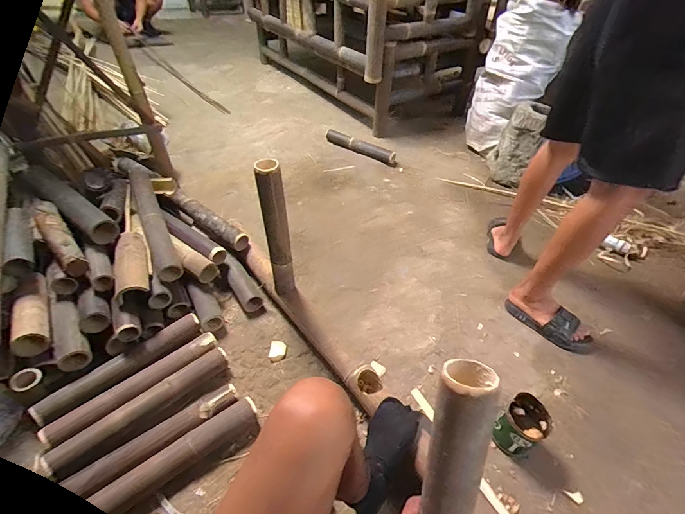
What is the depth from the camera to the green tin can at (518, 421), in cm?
86.7
